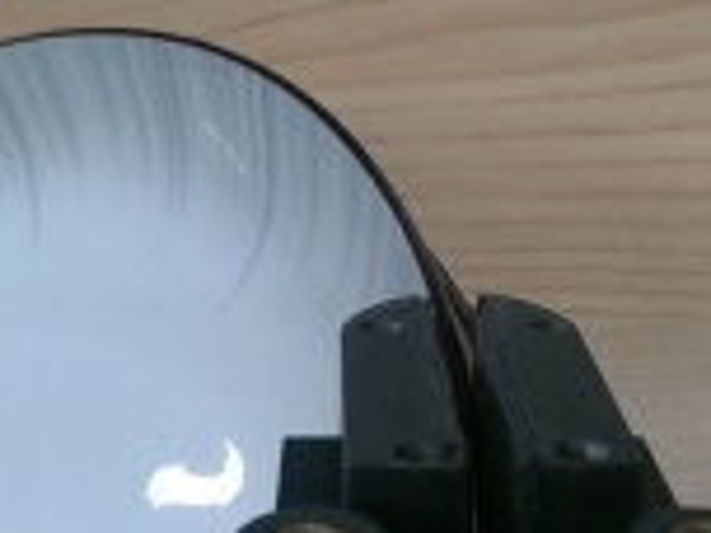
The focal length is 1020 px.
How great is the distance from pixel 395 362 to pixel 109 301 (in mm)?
99

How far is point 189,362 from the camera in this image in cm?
16.8

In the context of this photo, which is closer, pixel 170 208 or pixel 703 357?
pixel 703 357

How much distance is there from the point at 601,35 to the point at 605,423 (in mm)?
133

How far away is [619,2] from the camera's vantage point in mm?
200

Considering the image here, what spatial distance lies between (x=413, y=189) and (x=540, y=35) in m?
0.04

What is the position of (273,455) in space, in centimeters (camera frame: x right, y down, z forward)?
(-1.2, 2.9, 15.5)

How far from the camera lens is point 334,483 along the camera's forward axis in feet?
0.28

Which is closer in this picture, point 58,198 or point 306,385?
point 306,385

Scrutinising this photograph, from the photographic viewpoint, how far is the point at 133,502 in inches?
6.41

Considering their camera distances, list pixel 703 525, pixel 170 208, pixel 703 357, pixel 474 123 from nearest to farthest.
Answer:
pixel 703 525, pixel 703 357, pixel 170 208, pixel 474 123

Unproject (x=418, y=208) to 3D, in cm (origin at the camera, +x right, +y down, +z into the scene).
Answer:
(1.2, -1.1, 19.1)

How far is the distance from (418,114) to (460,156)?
1.6cm

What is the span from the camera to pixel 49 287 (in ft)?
0.60

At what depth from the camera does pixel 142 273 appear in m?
0.18

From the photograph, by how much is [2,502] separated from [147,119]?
0.228 ft

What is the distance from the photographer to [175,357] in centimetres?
16.9

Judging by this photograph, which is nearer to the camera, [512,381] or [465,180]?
[512,381]

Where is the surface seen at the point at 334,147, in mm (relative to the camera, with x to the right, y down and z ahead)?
(-3, -17, 146)

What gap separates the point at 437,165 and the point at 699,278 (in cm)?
5.6

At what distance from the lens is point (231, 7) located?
24.9 centimetres

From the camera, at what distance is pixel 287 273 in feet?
0.53

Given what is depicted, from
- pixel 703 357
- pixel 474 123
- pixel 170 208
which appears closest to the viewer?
pixel 703 357
